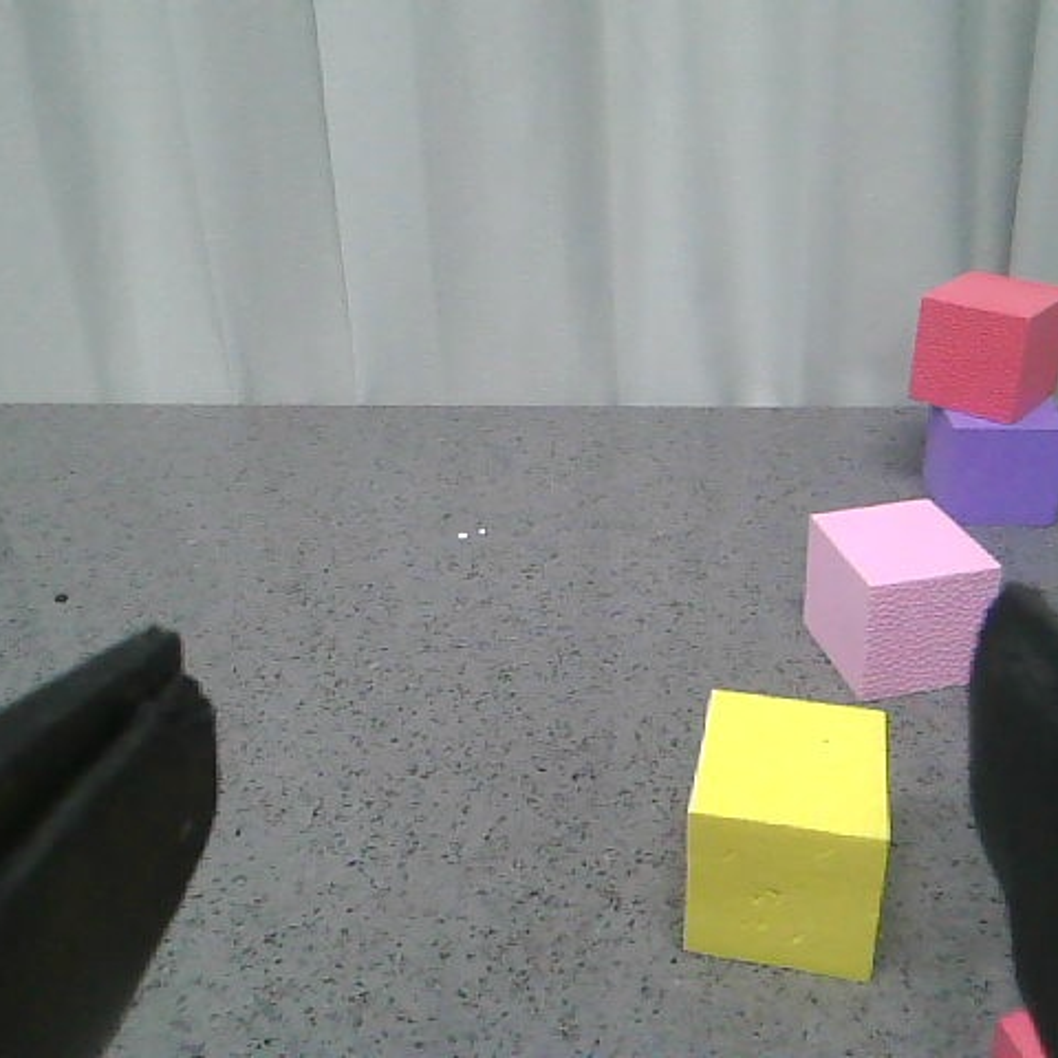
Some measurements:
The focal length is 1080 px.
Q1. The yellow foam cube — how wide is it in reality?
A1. 0.06 meters.

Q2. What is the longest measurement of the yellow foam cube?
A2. 0.08 meters.

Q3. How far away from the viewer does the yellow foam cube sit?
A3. 0.33 meters.

